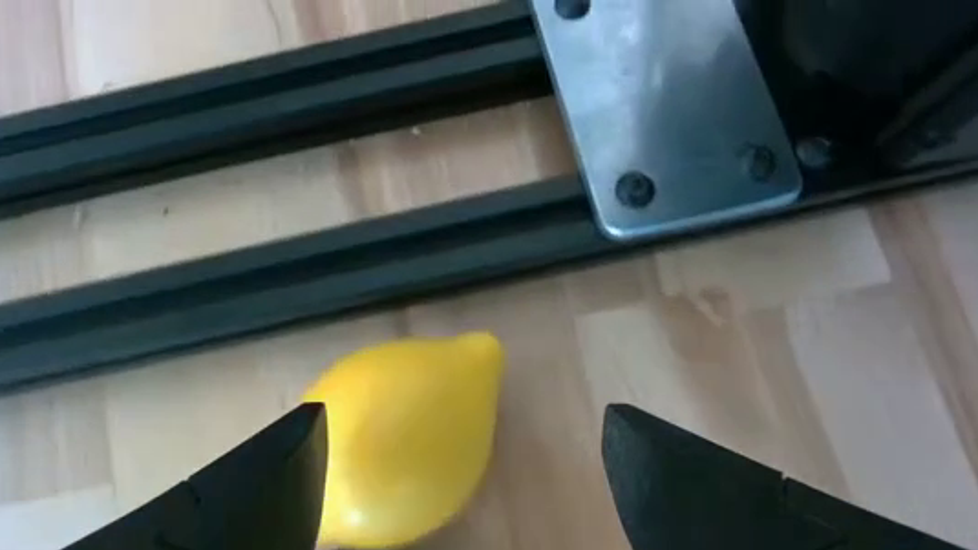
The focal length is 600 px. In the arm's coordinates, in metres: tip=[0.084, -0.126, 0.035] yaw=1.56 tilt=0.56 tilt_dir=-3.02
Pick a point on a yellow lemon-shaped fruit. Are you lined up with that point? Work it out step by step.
Yellow lemon-shaped fruit: pixel (399, 439)
Going straight down, the gripper lands at: (483, 434)
Offset right in the image ≈ -0.018 m
Offset up in the image ≈ -0.001 m
Image right, in the arm's axes = (cos(yaw), sin(yaw)) = (cos(1.56), sin(1.56)) = (0.011, 1.000)
Image up, in the arm's axes = (-sin(yaw), cos(yaw)) = (-1.000, 0.011)
Move = offset right × image right + offset up × image up = -0.018 × (0.011, 1.000) + (-0.001) × (-1.000, 0.011) = (0.001, -0.018) m
New position = tip + move = (0.084, -0.126) + (0.001, -0.018) = (0.085, -0.144) m
Length of the move = √(0.001² + (-0.018)²) = 0.018 m
Lined up (within 0.02 m)? 0.018 < 0.02, so yes
